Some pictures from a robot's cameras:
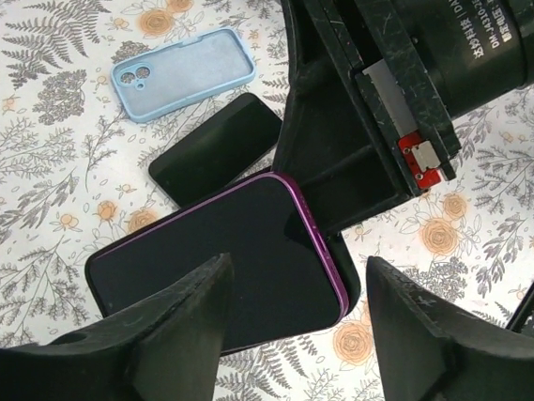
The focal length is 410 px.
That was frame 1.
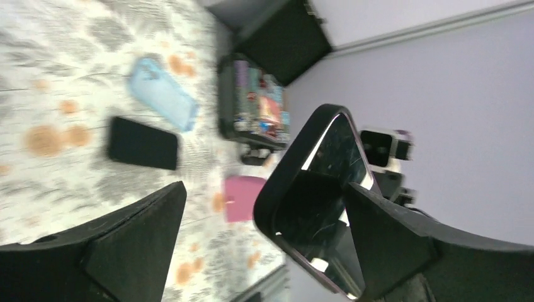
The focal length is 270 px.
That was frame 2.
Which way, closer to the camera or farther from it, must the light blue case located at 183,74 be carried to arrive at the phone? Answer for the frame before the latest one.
closer
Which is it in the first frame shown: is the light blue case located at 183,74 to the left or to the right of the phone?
left
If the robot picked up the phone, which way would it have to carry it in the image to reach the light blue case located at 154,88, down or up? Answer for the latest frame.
up
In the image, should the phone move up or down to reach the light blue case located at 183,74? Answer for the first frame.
up
